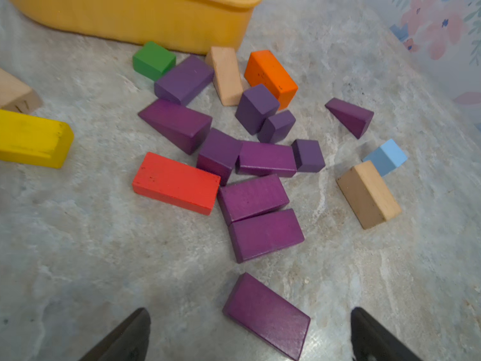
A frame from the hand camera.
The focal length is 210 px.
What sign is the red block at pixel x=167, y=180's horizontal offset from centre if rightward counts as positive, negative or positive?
Negative

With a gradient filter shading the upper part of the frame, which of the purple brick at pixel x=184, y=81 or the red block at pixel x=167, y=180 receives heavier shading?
The purple brick

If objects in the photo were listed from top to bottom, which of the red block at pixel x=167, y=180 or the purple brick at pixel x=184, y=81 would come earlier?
The purple brick

